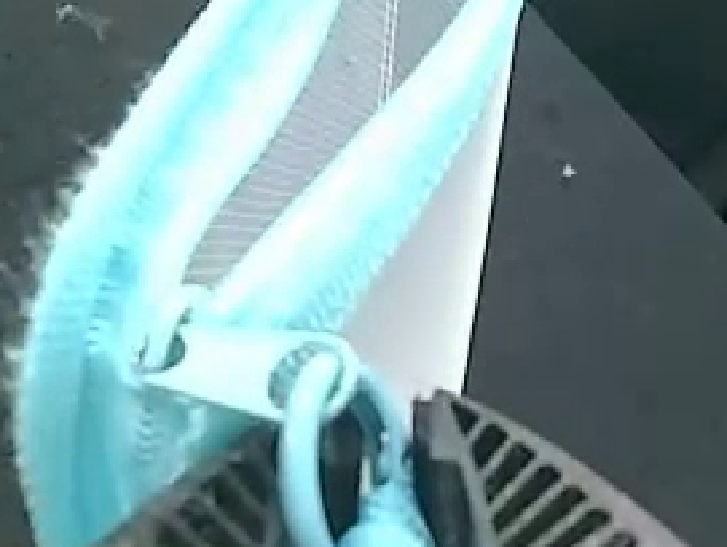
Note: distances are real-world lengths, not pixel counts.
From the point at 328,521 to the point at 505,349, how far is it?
0.26 m

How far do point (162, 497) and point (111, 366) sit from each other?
2.0 centimetres

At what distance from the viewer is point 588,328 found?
39.0 cm

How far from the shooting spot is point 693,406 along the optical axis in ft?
1.27

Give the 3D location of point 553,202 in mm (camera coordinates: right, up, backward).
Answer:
(66, 25, -417)

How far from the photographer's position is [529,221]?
0.41 metres

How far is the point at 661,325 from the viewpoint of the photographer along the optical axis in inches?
15.86

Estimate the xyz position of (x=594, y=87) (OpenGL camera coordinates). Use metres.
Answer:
(0.090, 0.073, -0.463)

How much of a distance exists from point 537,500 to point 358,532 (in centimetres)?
2.0

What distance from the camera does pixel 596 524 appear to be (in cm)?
10.6

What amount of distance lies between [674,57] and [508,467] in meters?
0.66

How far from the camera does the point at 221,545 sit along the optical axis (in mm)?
108

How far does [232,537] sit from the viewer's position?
10.7 cm

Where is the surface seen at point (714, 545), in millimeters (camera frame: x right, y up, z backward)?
(107, -83, -361)

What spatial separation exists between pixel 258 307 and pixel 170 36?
0.928 feet

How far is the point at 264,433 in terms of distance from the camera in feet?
0.40

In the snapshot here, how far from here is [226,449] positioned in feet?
0.40

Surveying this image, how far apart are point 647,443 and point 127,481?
0.27 metres
